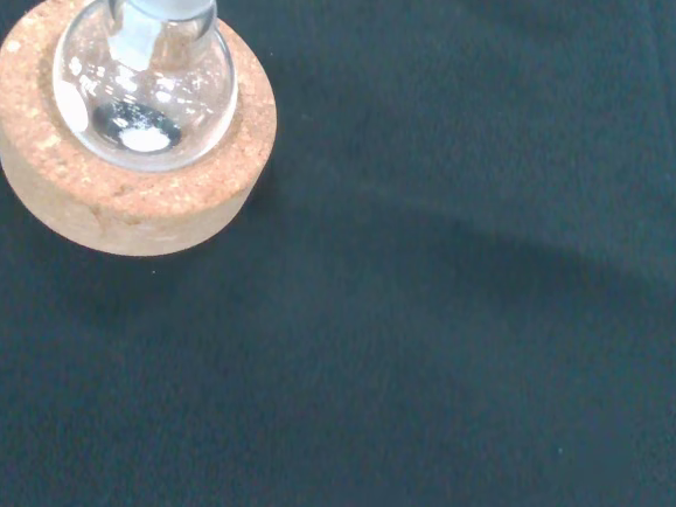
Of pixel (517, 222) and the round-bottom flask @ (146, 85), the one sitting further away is pixel (517, 222).
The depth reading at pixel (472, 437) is nine inches.
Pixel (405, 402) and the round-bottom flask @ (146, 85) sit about five inches from each other.
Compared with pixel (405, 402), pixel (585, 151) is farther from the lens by three inches.
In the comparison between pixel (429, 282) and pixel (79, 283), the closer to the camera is pixel (79, 283).
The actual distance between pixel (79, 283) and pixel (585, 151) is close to eight inches.
